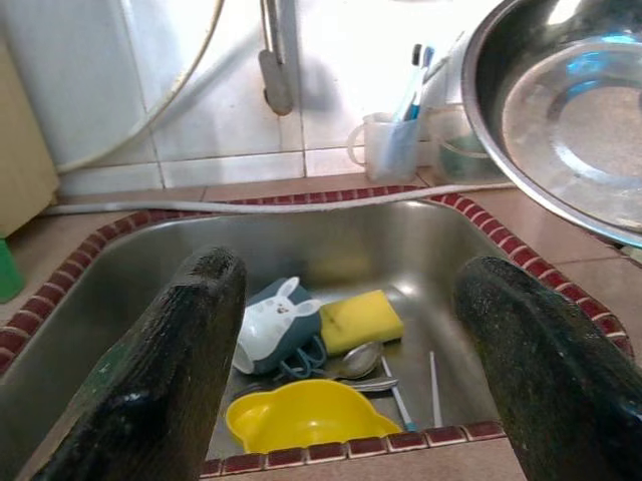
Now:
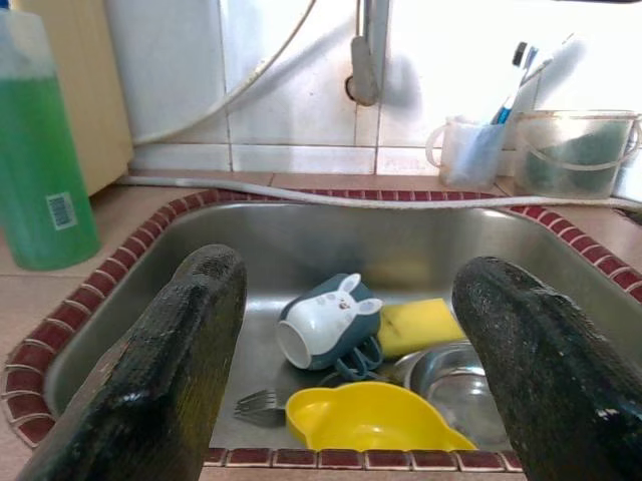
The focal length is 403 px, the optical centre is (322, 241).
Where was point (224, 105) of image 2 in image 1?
[146, 125]
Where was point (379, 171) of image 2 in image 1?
[309, 174]
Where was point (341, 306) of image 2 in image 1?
[279, 310]
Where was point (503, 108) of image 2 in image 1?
[412, 105]
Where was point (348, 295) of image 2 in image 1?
[286, 299]
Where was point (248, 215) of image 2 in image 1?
[182, 232]
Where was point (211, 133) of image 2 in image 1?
[137, 153]
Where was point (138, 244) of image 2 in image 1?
[66, 277]
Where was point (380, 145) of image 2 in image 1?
[307, 149]
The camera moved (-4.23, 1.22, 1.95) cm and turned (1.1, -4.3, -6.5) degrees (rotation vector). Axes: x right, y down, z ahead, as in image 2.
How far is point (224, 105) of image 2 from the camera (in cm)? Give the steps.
Same point in image 1: (146, 125)
Lens distortion: small
Corrected for the turn = (146, 125) rotated by (-1.1, 4.3, 6.5) degrees = (195, 120)
Disparity in x = 195 - 224 = -29 px
Pixels from centre = 195 - 322 = -127 px
Depth = (focal length · move right - pixels from centre · move ahead) / disparity = (403 · (-4.23) - (-127) · 1.95) / (-29) = (-1704.69 - (-247.65)) / (-29) = -1457.04 / (-29) = 50.2 cm
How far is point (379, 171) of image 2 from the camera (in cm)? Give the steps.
Same point in image 1: (309, 174)
Lens distortion: small
Corrected for the turn = (309, 174) rotated by (-1.1, 4.3, 6.5) degrees = (346, 183)
Disparity in x = 346 - 379 = -33 px
Pixels from centre = 346 - 322 = 24 px
Depth = (focal length · move right - pixels from centre · move ahead) / disparity = (403 · (-4.23) - 24 · 1.95) / (-33) = (-1704.69 - 46.8) / (-33) = -1751.49 / (-33) = 53.1 cm
